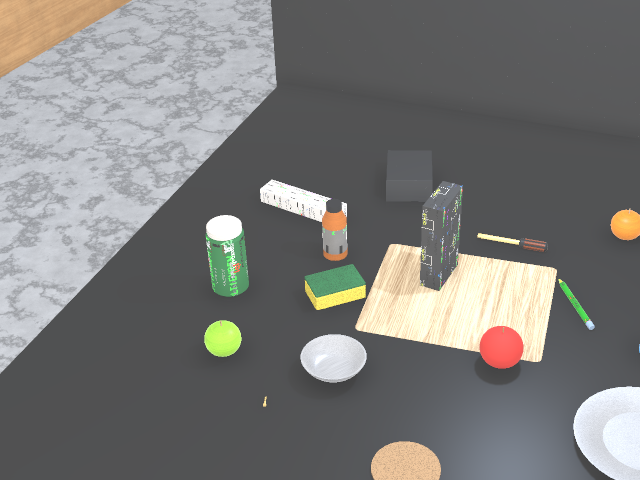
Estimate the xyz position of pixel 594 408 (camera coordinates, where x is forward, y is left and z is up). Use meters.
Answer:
(1.475, -0.429, -0.263)

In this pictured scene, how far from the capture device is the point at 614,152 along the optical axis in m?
2.121

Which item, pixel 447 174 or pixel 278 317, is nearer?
pixel 278 317

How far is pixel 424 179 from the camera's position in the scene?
195.7 cm

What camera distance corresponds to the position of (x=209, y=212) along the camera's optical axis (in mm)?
1981

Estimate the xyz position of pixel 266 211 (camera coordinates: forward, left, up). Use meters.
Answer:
(1.977, 0.112, 0.060)

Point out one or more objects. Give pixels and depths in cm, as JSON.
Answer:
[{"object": "box", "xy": [440, 235], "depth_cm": 166.9}, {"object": "pen", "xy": [576, 305], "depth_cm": 168.1}]

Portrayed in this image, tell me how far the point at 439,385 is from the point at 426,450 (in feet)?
0.478

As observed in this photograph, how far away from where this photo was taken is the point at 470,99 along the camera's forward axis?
7.471 ft

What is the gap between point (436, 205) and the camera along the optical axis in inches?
65.00

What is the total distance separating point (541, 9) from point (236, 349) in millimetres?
1056

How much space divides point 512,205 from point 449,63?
18.01 inches

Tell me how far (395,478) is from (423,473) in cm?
4.3

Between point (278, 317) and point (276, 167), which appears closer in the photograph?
point (278, 317)

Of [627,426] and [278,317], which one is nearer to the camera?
[627,426]

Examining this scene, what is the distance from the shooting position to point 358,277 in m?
1.727

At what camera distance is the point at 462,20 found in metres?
2.172

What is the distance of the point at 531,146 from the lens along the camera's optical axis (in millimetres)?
2155
